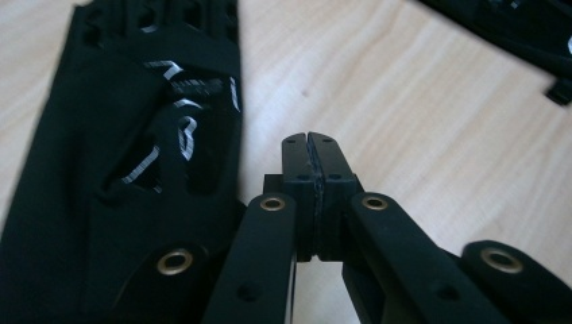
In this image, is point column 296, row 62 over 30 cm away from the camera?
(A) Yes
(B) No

B

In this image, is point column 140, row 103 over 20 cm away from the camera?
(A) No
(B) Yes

A

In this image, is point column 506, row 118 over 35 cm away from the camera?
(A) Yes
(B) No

B

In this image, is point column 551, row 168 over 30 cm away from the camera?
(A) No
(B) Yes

A

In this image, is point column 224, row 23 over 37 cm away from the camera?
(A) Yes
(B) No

B

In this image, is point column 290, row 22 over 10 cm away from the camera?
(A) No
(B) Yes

B

